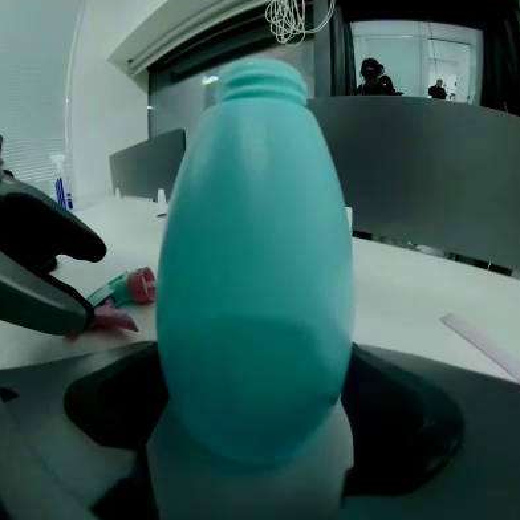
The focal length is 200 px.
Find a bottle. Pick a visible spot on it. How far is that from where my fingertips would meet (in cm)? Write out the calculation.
Where the fingertips would meet: at (241, 341), depth ≈ 10.7 cm
Bottle: at (255, 299), depth ≈ 5.0 cm
Forward = object depth - fingertip depth = 5.0 - 10.7 = -5.7 cm
Right of the fingertips ≈ 0.7 cm
Down from the fingertips ≈ -4.0 cm
Distance = √(forward² + right² + down²) = √((-5.7)² + 0.7² + (-4.0)²) = 7.0 cm
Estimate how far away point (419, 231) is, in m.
0.28
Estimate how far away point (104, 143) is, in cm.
112.2
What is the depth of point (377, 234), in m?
0.32
